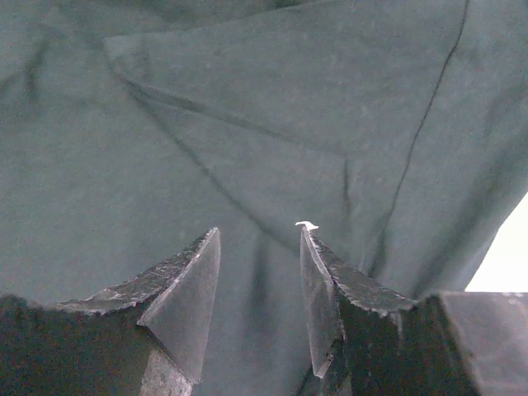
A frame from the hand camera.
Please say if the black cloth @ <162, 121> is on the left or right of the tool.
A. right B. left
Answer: B
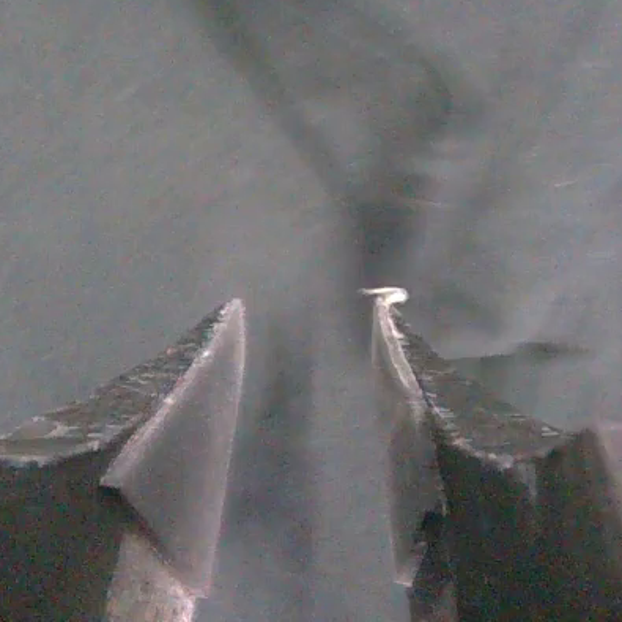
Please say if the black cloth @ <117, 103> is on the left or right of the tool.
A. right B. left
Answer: B
